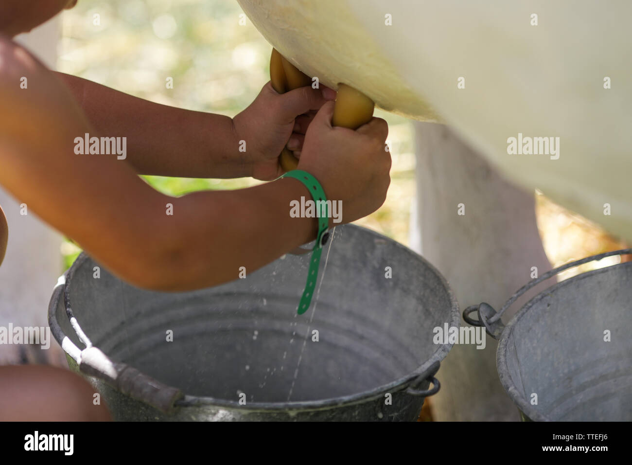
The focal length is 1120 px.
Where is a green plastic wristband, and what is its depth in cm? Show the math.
Location: (320, 237)
Edges: (303, 312), (312, 176)
Size in pixels = √((312 − 303)² + (312 − 176)²) = 136 px
Actual size ≈ 9.3 cm
Depth = focal length × actual size ÷ size in pixels = 1120 × 9.3 ÷ 136 = 76.6 cm
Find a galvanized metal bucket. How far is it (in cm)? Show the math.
Location: (263, 339)
Edges: (64, 348), (456, 326)
Size in pixels = √((456 − 64)² + (348 − 326)²) = 393 px
Actual size ≈ 34.3 cm
Depth = focal length × actual size ÷ size in pixels = 1120 × 34.3 ÷ 393 = 97.8 cm
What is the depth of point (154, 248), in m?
0.698
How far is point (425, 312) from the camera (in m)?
0.914
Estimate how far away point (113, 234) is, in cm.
69.0
